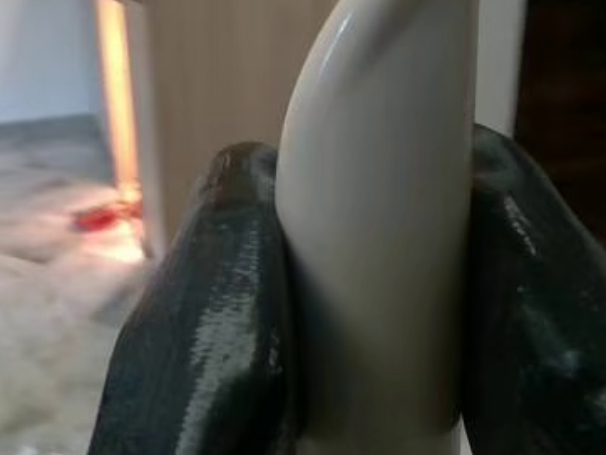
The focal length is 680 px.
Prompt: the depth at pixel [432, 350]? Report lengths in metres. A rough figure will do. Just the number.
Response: 0.07

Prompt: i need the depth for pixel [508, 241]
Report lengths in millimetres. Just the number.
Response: 65

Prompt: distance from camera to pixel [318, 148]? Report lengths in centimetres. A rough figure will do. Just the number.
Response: 7

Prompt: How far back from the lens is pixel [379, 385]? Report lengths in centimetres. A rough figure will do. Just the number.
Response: 7

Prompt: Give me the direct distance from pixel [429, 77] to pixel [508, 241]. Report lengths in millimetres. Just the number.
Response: 17

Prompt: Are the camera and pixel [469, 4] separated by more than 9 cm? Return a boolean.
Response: false

